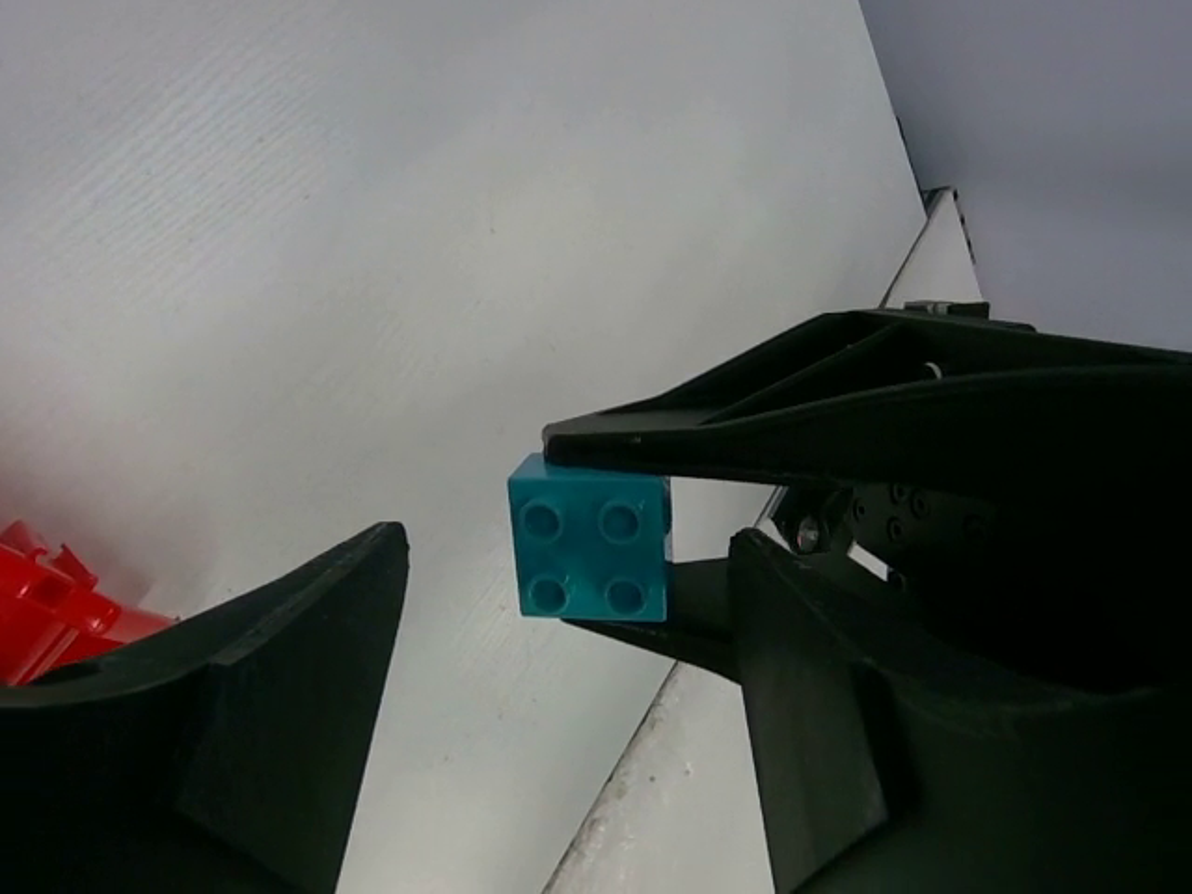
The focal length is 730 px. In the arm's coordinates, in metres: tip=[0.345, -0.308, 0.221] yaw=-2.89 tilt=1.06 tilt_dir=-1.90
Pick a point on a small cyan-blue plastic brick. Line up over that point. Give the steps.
Small cyan-blue plastic brick: at (591, 544)
Where the gripper would land: (561, 541)
Gap right in the picture ~ 0.001 m
Gap up in the picture ~ 0.000 m
Picture right, in the arm's axes = (cos(yaw), sin(yaw)) = (cos(-2.89), sin(-2.89)) = (-0.969, -0.249)
Picture up, in the arm's axes = (-sin(yaw), cos(yaw)) = (0.249, -0.969)
Move = gap right * picture right + gap up * picture up = 0.001 * (-0.969, -0.249) + 0.000 * (0.249, -0.969) = (-0.001, 0.000) m
Target = tip + move = (0.345, -0.308) + (-0.001, 0.000) = (0.344, -0.308) m
Length of the move = sqrt((-0.001)**2 + 0.000**2) = 0.001 m
Already lined up (within 0.02 m)? 0.001 < 0.02, so yes
